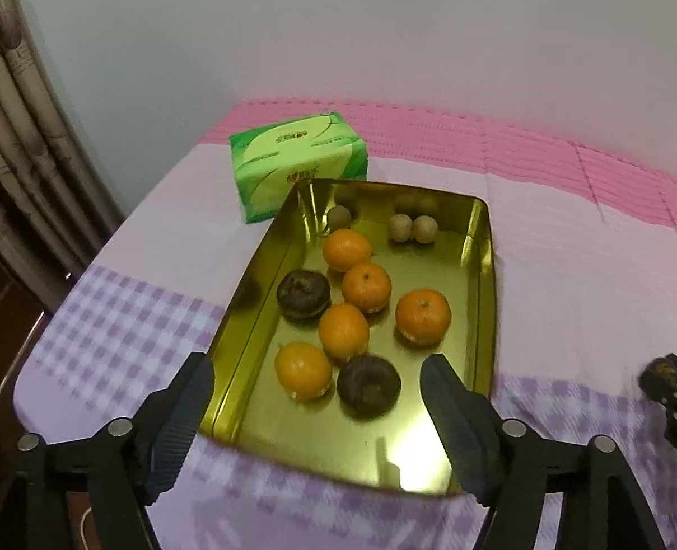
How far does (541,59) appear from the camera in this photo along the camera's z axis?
350mm

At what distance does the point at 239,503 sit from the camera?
7.46 inches

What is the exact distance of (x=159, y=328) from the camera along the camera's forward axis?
0.28 meters

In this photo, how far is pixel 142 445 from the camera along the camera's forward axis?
0.210 ft

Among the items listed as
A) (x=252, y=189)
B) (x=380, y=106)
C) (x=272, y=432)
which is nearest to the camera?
(x=272, y=432)

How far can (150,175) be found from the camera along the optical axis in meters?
0.82

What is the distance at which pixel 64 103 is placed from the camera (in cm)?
66.9

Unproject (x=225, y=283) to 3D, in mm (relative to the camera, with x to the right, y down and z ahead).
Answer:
(-103, 8, 304)

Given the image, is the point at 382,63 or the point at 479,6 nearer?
the point at 479,6

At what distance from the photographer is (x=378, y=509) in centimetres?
18.4

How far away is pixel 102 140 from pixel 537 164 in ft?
3.39

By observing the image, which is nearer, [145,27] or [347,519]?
[347,519]

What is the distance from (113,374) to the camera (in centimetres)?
25.1

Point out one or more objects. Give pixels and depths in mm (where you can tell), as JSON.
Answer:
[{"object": "green tissue pack", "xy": [297, 164], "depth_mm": 316}, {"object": "gold tin tray", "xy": [484, 272]}]

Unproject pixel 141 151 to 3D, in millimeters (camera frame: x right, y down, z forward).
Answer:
(-512, -322, 753)

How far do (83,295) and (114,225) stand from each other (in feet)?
2.88

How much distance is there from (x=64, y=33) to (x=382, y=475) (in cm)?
103.3

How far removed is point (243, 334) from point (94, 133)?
911 millimetres
